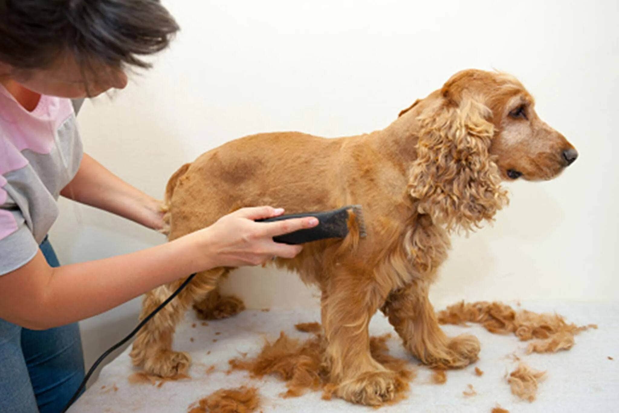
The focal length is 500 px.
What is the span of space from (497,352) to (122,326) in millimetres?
1259

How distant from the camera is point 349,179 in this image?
110 centimetres

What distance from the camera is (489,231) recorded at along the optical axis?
5.30 feet

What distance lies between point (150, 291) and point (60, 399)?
0.37m

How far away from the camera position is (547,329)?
1379 mm

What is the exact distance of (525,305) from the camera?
1601 mm

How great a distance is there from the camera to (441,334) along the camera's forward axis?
1.25m

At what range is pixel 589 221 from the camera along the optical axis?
158 cm

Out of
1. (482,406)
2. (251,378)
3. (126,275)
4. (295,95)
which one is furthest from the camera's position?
(295,95)

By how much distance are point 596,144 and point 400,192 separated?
835 mm

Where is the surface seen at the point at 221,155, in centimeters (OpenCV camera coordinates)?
(-22, -13, 125)

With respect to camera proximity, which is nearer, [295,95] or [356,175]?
[356,175]

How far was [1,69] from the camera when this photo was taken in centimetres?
72

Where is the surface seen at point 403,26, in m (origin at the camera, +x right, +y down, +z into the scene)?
(0.28, -0.54, 1.49)

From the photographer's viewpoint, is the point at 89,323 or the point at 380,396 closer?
the point at 380,396

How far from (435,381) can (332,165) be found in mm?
560

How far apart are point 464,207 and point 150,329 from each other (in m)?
0.86

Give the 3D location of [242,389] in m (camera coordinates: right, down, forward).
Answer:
(-0.16, 0.43, 1.18)

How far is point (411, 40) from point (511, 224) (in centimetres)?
67

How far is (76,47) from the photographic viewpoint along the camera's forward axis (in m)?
0.65

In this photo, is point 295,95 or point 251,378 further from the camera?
point 295,95

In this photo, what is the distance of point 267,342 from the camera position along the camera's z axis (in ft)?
4.56

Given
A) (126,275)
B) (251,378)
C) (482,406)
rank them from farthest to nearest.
(251,378), (482,406), (126,275)
